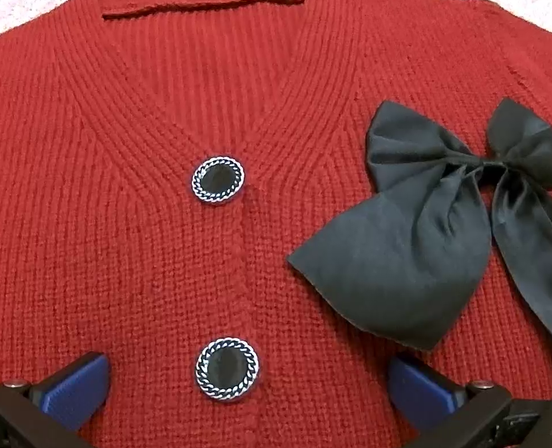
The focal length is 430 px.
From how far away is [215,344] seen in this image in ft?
0.447

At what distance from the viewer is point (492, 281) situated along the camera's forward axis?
0.516ft

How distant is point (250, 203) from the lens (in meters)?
0.167

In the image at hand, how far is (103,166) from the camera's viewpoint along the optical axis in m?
0.171

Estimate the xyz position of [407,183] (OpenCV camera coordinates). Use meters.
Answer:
(0.054, -0.017, 0.170)

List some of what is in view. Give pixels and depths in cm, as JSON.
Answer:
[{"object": "red cardigan", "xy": [49, 213], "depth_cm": 15.9}]

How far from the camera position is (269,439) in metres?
0.125

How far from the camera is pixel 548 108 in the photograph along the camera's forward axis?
0.651ft

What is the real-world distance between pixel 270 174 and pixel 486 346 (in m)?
0.109

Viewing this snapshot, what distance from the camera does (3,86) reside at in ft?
0.633

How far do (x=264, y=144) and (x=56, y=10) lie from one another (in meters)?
0.178

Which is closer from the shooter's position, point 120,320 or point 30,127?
point 120,320

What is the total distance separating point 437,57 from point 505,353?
160mm

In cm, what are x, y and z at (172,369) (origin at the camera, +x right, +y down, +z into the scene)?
(-3.4, 4.8, 13.4)

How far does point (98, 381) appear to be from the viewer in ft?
0.393

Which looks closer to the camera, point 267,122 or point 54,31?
point 267,122

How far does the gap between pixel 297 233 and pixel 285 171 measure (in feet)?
0.094
